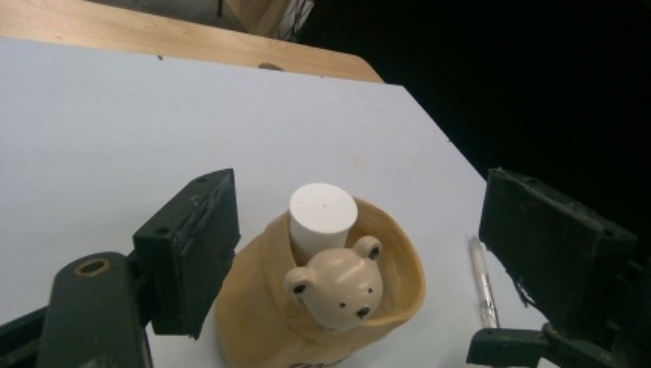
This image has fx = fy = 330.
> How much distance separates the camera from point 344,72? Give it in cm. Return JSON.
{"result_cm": 52.3}
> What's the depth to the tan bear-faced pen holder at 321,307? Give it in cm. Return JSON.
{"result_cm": 10.6}
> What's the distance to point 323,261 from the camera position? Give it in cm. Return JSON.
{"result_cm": 11.1}
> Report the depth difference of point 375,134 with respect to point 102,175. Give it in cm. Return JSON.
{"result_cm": 21.1}
